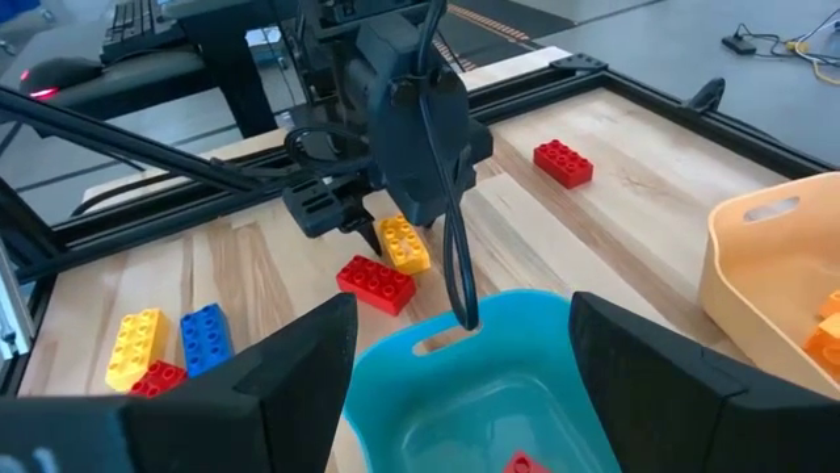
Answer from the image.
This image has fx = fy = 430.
Which way across the photo must the blue block located at <205, 335> be dragged so that it reaches the red block located at <383, 288>? Select right or left.
1) right
2) left
=> 1
In this wrist-camera shot, is the red block located at <383, 288> to the right or the left of the orange bin located at <771, 267>?
1) right
2) left
=> 2
Direction in the image for moving the yellow block located at <138, 350> to the orange bin located at <771, 267>? Select up or down.
1) up
2) down
=> 1
If the blue block located at <205, 335> stays put, which way does the teal bin located at <460, 406> go to reach it, right or left?
1) right
2) left
=> 2
